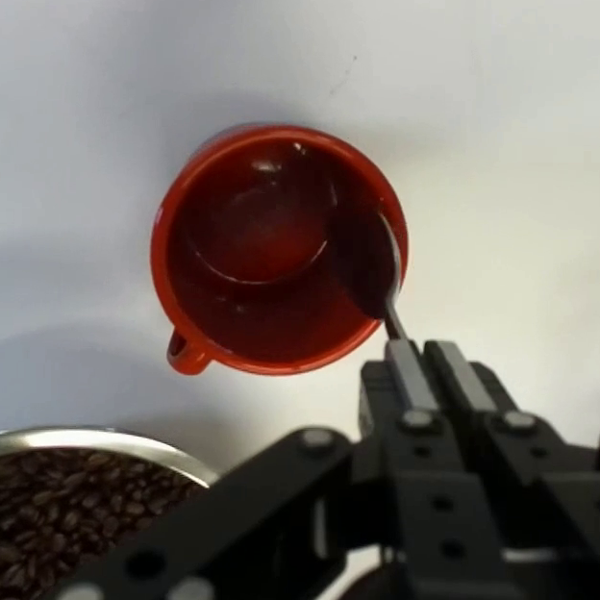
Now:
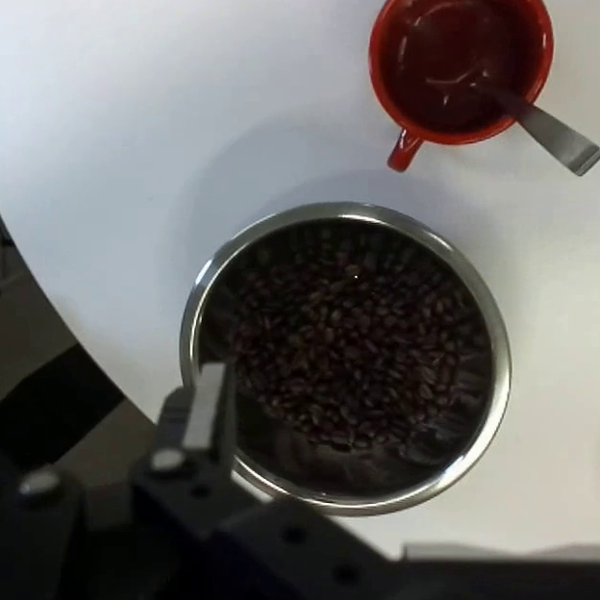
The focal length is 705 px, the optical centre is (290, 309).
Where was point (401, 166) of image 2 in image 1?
[191, 372]
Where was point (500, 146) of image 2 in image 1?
hidden
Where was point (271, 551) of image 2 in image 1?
on the gripper
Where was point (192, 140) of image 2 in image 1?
out of view
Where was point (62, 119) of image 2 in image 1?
out of view
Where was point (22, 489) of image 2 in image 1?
on the gripper
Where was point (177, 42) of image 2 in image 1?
out of view
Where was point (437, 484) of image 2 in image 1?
out of view
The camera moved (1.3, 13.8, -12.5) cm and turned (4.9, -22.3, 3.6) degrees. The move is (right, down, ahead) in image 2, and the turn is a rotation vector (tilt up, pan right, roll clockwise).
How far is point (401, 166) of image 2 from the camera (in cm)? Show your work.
In image 1: (191, 372)
Lens distortion: small
Corrected for the turn = (191, 372) rotated by (-4.9, 22.3, -3.6) degrees = (477, 434)
Shift in y = 434 − 166 = 268 px
Pixels from centre = 434 − 309 = 125 px
Depth = (focal length × move down − pixels from centre × move ahead) ÷ shift = (705 × 13.8 − 125 × (-12.5)) ÷ 268 = (9729 − (-1562.5)) ÷ 268 = 11291.5 ÷ 268 = 42.1 cm
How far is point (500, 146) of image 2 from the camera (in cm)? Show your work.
In image 1: hidden, so can't triangulate
Depth ≈ 45.4 cm
